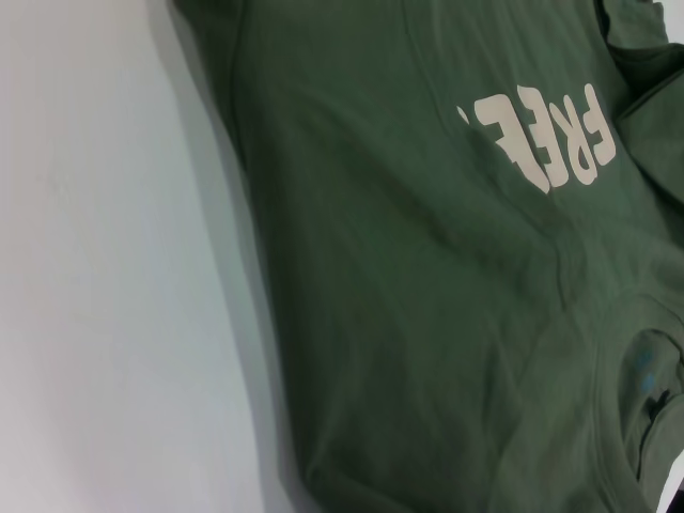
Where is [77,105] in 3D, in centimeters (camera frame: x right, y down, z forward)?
(-6.2, -3.8, 15.8)

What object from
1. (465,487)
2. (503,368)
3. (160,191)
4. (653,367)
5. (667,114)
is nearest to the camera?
(160,191)

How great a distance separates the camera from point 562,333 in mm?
285

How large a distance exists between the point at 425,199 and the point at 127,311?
0.375ft

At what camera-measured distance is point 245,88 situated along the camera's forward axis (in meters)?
0.185

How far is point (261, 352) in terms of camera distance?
0.583 feet

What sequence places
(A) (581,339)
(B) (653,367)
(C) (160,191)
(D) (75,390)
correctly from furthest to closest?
(B) (653,367), (A) (581,339), (C) (160,191), (D) (75,390)

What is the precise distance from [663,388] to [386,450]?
0.742 ft

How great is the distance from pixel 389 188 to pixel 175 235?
79 mm

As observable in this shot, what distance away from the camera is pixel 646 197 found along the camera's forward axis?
1.363 feet

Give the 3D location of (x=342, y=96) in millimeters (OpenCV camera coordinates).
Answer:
(2, -53, 209)

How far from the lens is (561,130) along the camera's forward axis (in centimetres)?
35.2

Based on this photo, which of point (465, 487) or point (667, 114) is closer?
point (465, 487)

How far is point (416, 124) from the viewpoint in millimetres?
242

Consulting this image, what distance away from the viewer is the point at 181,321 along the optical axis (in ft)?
0.535

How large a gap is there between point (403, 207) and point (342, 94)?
0.043 metres

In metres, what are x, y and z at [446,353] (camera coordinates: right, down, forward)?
(0.038, 0.031, 0.221)

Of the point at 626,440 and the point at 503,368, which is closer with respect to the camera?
the point at 503,368

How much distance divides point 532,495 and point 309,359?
0.378 feet

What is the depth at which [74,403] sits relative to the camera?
14.0 centimetres

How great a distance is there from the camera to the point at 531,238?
262mm

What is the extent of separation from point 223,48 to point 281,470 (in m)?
0.118

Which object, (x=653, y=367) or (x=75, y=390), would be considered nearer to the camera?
(x=75, y=390)
